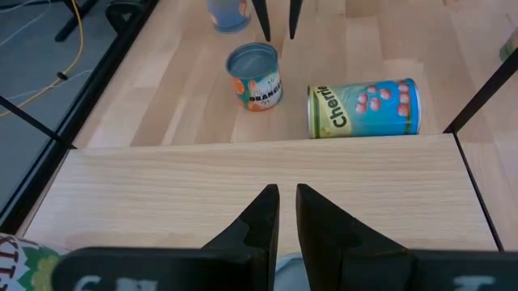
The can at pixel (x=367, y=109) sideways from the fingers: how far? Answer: 8.6 cm to the right.
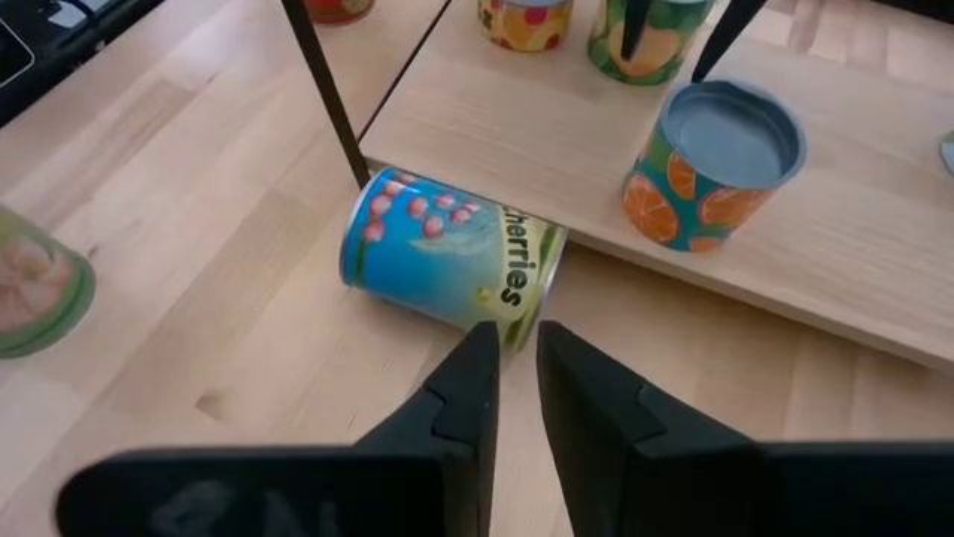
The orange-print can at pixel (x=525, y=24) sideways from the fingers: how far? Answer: 1.8 cm to the right.
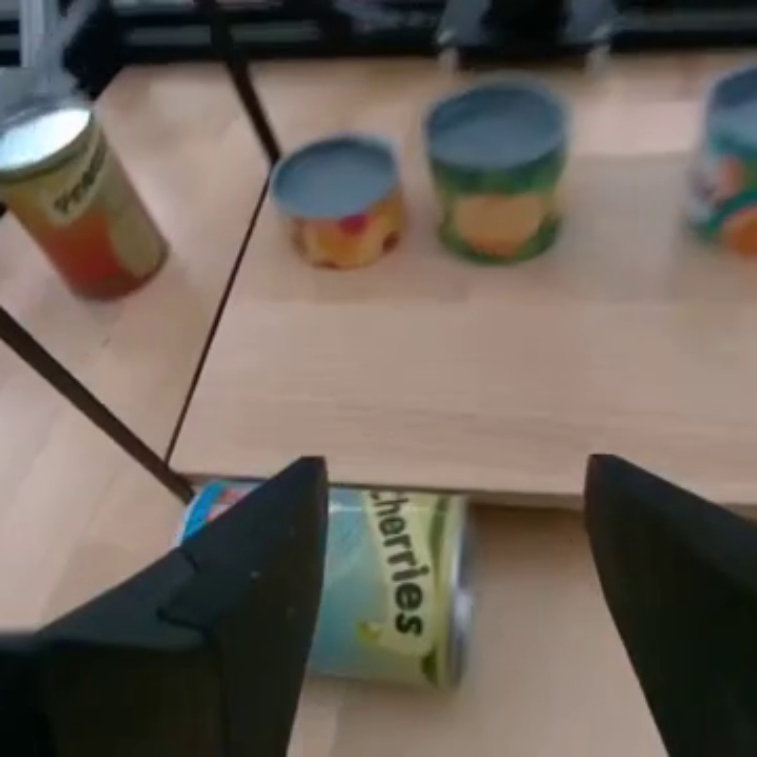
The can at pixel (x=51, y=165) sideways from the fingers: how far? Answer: 18.7 cm to the left.
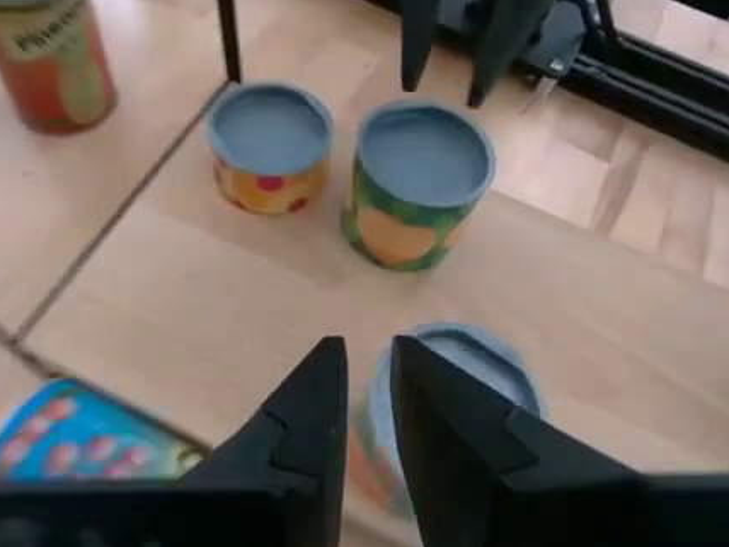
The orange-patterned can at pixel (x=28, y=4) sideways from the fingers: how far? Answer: 16.2 cm to the left.
